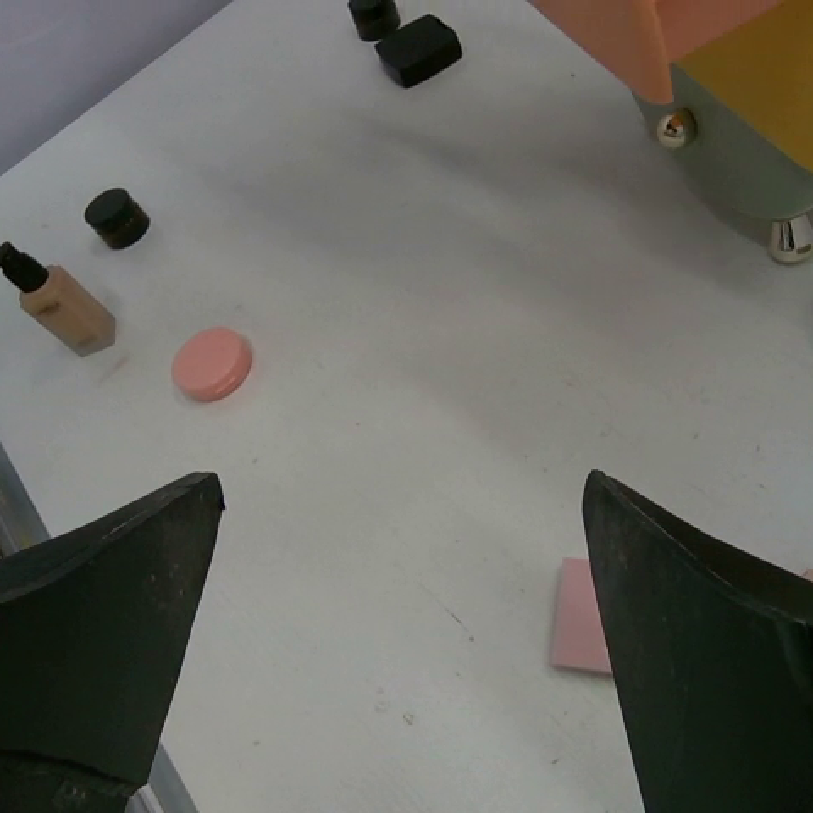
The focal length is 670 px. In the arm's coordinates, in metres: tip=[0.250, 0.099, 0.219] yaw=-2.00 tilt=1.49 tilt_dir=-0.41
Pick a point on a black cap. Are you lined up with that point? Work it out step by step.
Black cap: pixel (19, 266)
Going straight down, the gripper lands at: (529, 689)
Error right in the image ≈ -0.326 m
Error up in the image ≈ 0.281 m
Image right, in the arm's axes = (cos(yaw), sin(yaw)) = (cos(-2.00), sin(-2.00)) = (-0.416, -0.909)
Image up, in the arm's axes = (-sin(yaw), cos(yaw)) = (0.909, -0.416)
Move = error right · image right + error up · image up = -0.326 · (-0.416, -0.909) + 0.281 · (0.909, -0.416) = (0.391, 0.179) m
Goal = tip + move = (0.250, 0.099) + (0.391, 0.179) = (0.641, 0.278) m
Length of the move = √(0.391² + 0.179²) = 0.430 m
Lined up (within 0.02 m)? 0.430 ≥ 0.02, so no
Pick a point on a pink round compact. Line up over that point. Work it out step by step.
Pink round compact: pixel (212, 365)
Going straight down, the gripper lands at: (529, 689)
Error right in the image ≈ -0.202 m
Error up in the image ≈ 0.222 m
Image right, in the arm's axes = (cos(yaw), sin(yaw)) = (cos(-2.00), sin(-2.00)) = (-0.416, -0.909)
Image up, in the arm's axes = (-sin(yaw), cos(yaw)) = (0.909, -0.416)
Move = error right · image right + error up · image up = -0.202 · (-0.416, -0.909) + 0.222 · (0.909, -0.416) = (0.286, 0.091) m
Goal = tip + move = (0.250, 0.099) + (0.286, 0.091) = (0.536, 0.190) m
Length of the move = √(0.286² + 0.091²) = 0.300 m
Already lined up (within 0.02 m)? 0.300 ≥ 0.02, so no
